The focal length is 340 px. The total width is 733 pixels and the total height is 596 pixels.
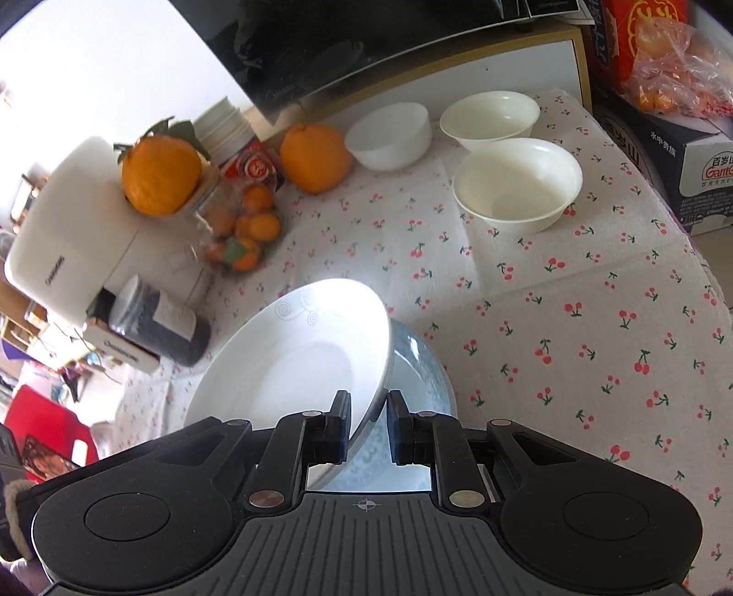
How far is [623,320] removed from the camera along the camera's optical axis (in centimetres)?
19.5

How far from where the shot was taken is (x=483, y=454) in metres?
0.082

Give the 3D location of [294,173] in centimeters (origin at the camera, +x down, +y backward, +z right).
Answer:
(-18.1, -40.4, -9.4)

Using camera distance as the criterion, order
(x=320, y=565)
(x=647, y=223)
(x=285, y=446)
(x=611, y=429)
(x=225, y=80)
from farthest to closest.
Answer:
(x=225, y=80), (x=647, y=223), (x=611, y=429), (x=285, y=446), (x=320, y=565)

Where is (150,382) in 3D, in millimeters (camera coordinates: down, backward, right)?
(97, -427, -322)

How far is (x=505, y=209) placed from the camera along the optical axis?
0.951 ft

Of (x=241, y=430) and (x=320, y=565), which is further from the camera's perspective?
(x=241, y=430)

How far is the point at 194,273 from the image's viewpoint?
422 millimetres

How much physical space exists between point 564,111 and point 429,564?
458 mm

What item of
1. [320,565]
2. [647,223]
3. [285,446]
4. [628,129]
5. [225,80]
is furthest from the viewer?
[628,129]

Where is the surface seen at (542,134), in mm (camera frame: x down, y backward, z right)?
(-210, -319, 202)

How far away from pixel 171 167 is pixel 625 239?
43.6 cm

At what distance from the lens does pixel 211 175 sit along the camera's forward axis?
0.346m

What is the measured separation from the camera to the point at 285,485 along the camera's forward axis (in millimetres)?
60

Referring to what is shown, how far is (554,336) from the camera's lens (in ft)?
0.714

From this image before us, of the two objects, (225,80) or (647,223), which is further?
(225,80)

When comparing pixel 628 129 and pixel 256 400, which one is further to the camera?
pixel 628 129

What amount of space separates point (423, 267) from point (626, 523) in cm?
27.4

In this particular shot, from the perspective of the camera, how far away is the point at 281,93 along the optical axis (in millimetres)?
352

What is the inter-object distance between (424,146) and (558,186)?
0.560 feet

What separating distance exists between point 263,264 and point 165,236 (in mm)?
139

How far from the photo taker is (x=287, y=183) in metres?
0.479

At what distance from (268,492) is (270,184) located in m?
0.464
